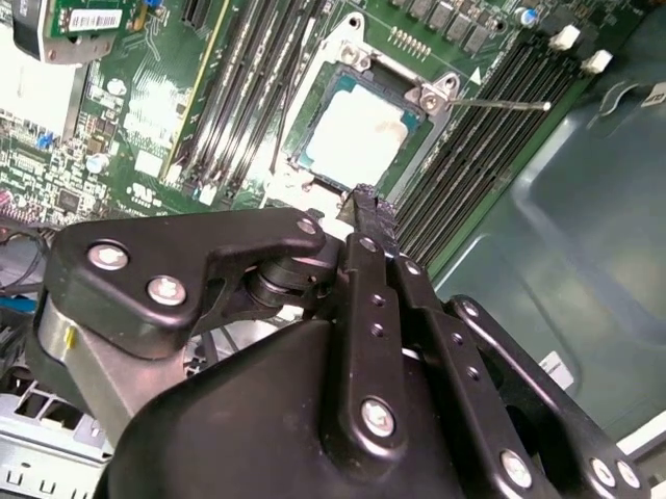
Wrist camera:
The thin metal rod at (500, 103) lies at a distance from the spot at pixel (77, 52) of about 16.7 cm.
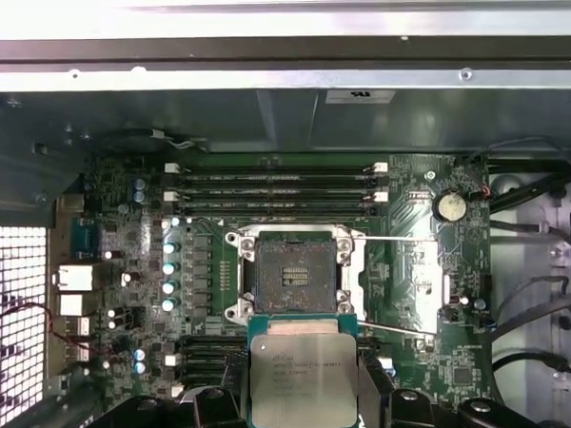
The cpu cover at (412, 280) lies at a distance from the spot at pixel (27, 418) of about 26.5 cm.
